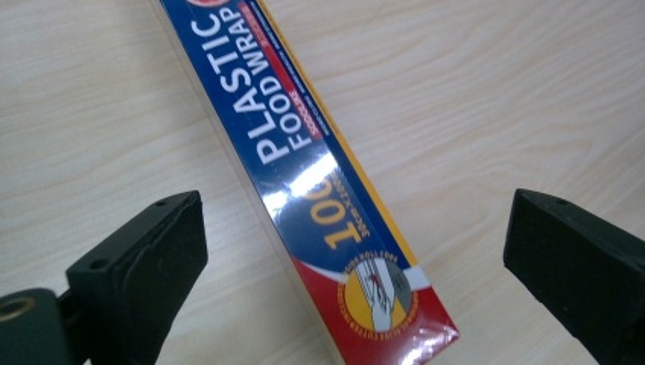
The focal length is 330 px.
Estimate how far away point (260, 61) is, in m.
0.162
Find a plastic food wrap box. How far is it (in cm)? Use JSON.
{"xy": [390, 327], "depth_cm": 13.9}
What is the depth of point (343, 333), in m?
0.136
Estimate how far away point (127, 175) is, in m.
0.186
